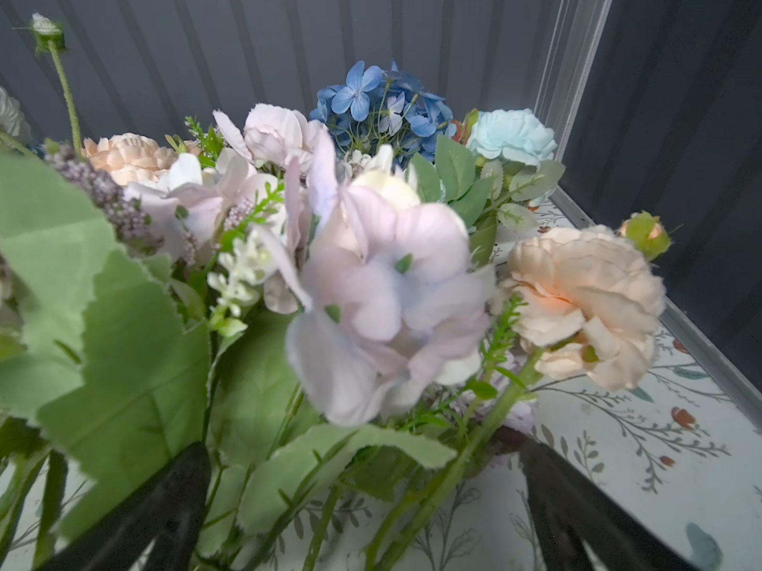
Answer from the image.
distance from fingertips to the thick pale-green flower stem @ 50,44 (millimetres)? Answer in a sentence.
The separation between the fingertips and the thick pale-green flower stem @ 50,44 measures 335 mm.
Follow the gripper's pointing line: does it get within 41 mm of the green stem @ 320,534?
No.
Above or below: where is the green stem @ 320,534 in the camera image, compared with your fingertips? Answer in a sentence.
In the camera image, the green stem @ 320,534 is below the fingertips.
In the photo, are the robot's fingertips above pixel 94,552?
Yes.
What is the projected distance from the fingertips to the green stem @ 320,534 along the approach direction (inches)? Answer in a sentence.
Measured along the approach axis, the fingertips are short of the green stem @ 320,534 by 1.0 in.
